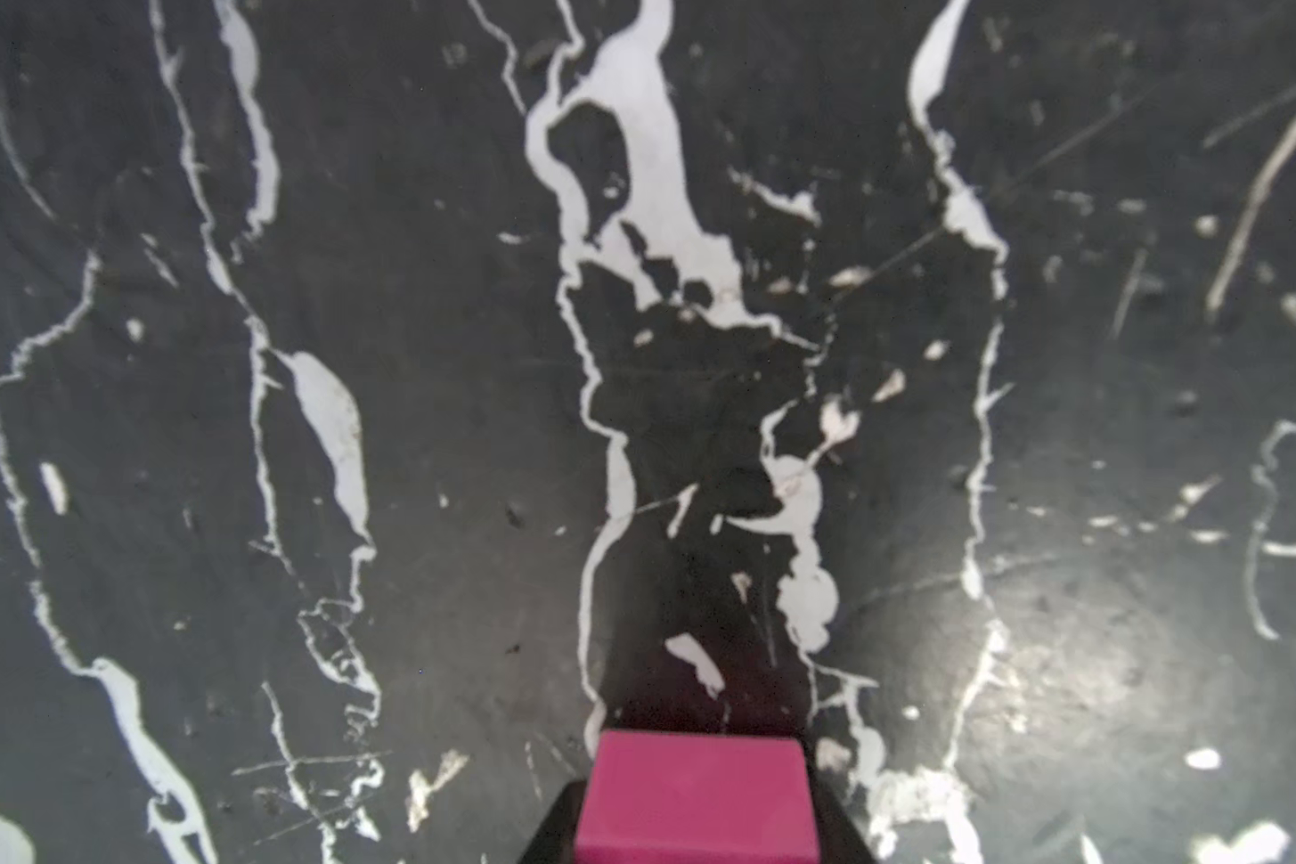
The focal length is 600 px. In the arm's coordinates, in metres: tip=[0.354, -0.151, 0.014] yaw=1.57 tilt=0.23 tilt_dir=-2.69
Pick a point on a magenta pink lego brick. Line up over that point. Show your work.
Magenta pink lego brick: at (697, 843)
Where the gripper would land: (698, 816)
Error right in the picture ≈ 0.002 m
Error up in the picture ≈ 0.011 m (as if seen from straight overhead; perspective puts the point's pixel below the landing spot)
Picture right, in the arm's axes = (cos(yaw), sin(yaw)) = (cos(1.57), sin(1.57)) = (0.001, 1.000)
Picture up, in the arm's axes = (-sin(yaw), cos(yaw)) = (-1.000, 0.001)
Move = error right × picture right + error up × picture up = 0.002 × (0.001, 1.000) + 0.011 × (-1.000, 0.001) = (-0.011, 0.002) m
New position = tip + move = (0.354, -0.151) + (-0.011, 0.002) = (0.343, -0.149) m
Length of the move = √((-0.011)² + 0.002²) = 0.011 m
Lined up already (within 0.02 m)? 0.011 < 0.02, so yes
